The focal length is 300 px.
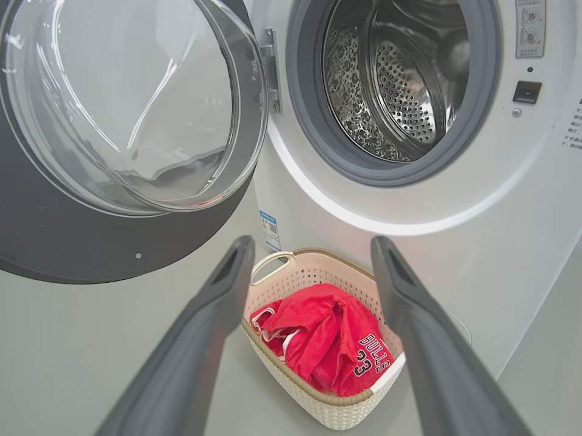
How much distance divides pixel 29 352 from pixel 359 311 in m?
0.706

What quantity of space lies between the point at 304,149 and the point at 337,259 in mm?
218

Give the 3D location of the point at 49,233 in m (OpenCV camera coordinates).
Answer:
(-0.248, 0.016, 0.306)

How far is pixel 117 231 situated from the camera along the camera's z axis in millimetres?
366

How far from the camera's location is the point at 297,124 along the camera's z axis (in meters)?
0.556

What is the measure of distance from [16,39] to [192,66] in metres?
0.183

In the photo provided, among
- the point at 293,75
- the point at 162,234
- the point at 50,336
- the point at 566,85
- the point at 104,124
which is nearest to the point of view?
the point at 566,85

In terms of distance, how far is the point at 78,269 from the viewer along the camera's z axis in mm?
334

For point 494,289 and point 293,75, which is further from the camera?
point 293,75

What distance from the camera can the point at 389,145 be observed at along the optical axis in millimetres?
482

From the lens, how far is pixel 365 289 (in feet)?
1.769

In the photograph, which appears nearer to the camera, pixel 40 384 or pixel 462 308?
pixel 462 308

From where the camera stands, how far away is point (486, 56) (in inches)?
12.82

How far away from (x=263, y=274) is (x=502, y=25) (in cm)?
57.8

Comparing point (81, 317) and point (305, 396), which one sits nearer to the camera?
point (305, 396)

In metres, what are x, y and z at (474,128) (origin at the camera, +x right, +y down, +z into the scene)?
(0.223, -0.110, 0.362)

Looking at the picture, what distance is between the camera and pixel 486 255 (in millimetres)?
392

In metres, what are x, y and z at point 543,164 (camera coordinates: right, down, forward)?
(0.270, -0.058, 0.309)

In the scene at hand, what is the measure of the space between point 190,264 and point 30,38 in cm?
64.2

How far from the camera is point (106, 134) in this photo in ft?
1.118

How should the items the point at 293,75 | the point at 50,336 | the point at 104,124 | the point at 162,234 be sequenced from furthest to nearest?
the point at 50,336 → the point at 293,75 → the point at 162,234 → the point at 104,124

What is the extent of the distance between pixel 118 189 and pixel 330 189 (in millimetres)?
341

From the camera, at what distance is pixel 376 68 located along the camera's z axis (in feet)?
1.500
